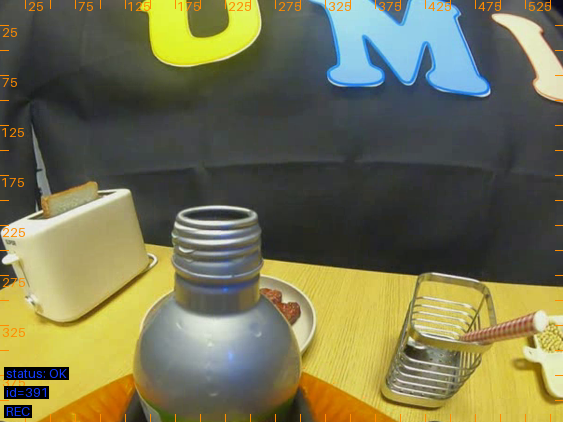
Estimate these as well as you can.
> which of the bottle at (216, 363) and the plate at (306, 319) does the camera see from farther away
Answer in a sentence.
That would be the plate.
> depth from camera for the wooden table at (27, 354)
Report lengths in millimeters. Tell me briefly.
Estimated at 252 mm.
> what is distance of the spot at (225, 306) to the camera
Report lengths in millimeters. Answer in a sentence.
It's roughly 86 mm from the lens.
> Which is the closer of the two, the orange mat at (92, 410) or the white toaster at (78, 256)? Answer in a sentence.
That's the orange mat.
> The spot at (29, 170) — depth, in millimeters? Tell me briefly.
Roughly 732 mm.
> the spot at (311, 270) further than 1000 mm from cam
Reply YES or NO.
NO
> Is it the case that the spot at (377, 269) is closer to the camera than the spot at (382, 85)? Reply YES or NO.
NO
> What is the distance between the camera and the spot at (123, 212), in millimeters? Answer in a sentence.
The spot at (123, 212) sits about 428 mm away.
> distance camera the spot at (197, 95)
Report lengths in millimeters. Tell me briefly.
573 mm.
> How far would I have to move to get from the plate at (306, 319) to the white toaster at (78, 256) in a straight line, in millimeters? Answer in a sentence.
The distance is about 316 mm.
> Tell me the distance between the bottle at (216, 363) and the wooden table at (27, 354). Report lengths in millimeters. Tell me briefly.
Just about 388 mm.
